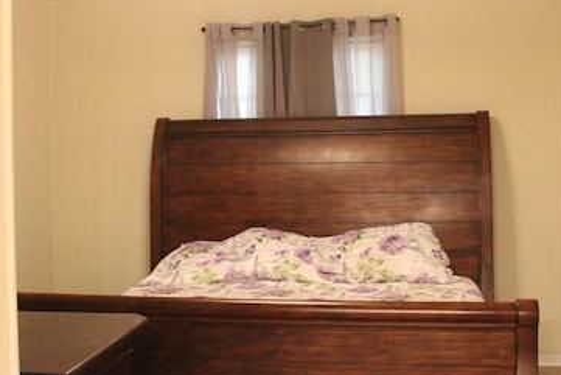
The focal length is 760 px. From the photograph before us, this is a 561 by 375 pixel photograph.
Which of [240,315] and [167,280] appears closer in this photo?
[240,315]

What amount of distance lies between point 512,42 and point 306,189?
1.46 meters

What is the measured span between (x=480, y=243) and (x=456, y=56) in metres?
1.10

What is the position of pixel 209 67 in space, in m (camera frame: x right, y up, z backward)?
(-0.43, 0.73, -4.56)

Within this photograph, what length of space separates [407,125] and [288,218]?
85 centimetres

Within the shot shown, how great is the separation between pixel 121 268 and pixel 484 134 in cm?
236

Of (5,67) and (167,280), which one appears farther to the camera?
(167,280)

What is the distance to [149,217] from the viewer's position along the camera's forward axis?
4.62 metres

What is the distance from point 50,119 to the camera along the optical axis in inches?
190

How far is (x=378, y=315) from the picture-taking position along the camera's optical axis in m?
2.68

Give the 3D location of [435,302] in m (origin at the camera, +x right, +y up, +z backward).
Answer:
(0.54, -0.40, -2.67)

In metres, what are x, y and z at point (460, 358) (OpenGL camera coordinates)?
(0.62, -0.59, -2.65)

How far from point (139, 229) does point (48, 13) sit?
1.48 metres

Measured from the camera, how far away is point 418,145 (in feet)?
13.7

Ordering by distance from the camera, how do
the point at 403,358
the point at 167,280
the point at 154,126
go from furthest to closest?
1. the point at 154,126
2. the point at 167,280
3. the point at 403,358

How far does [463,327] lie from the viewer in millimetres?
2643

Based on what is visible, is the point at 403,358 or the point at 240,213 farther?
the point at 240,213

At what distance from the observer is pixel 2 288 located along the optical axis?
116 cm

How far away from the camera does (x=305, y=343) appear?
9.05 feet

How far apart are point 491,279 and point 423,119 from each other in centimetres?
94

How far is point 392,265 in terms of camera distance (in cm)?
373

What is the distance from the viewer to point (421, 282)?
12.0ft

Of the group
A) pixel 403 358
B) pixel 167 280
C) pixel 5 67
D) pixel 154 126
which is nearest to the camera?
pixel 5 67
